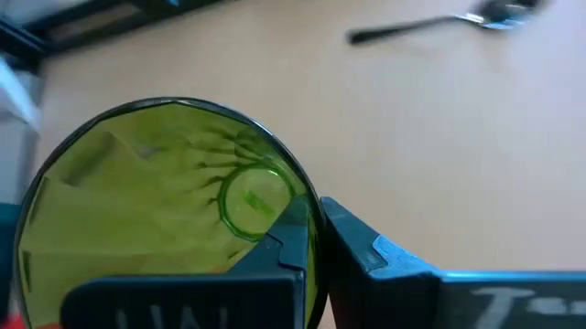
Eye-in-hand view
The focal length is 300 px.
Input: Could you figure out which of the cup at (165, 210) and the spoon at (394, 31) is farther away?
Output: spoon
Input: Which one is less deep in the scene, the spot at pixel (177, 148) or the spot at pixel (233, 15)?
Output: spot at pixel (177, 148)
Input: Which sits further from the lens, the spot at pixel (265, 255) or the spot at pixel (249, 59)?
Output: spot at pixel (249, 59)
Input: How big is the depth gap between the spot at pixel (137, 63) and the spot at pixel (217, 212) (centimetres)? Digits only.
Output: 30.7
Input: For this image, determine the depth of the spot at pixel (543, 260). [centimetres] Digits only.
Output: 24.9
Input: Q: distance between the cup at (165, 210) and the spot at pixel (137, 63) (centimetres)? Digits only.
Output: 39.8
